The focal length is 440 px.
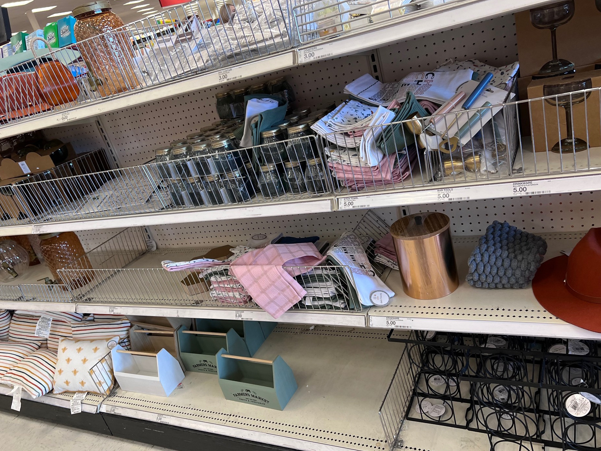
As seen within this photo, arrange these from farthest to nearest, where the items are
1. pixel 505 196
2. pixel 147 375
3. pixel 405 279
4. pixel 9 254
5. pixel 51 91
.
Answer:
pixel 9 254 → pixel 147 375 → pixel 51 91 → pixel 405 279 → pixel 505 196

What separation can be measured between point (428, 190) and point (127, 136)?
158cm

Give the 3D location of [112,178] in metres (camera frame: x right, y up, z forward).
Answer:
(-0.88, 0.22, 2.07)

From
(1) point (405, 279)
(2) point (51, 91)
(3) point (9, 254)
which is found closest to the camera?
(1) point (405, 279)

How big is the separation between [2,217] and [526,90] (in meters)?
2.25

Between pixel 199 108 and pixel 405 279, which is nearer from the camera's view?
pixel 405 279

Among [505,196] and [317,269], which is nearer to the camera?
[505,196]

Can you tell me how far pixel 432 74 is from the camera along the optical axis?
1298 mm

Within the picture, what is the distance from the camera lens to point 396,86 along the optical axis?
136 centimetres

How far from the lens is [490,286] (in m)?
1.30

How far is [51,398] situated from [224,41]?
1.98 meters

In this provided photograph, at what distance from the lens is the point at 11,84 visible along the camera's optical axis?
66.0 inches

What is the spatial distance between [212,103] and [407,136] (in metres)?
0.98

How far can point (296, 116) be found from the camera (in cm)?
140

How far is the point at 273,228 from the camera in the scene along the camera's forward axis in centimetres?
199

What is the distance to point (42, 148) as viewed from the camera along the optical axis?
2.13 meters

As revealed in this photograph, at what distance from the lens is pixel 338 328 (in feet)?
6.71

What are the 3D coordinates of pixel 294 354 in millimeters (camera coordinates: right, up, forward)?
(-28, -573, 1952)

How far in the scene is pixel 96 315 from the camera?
7.34ft

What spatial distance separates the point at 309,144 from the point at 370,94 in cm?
26

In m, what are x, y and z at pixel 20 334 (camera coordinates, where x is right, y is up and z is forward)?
(-1.62, -0.63, 2.52)

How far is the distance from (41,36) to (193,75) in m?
0.83

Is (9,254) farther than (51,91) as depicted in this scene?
Yes
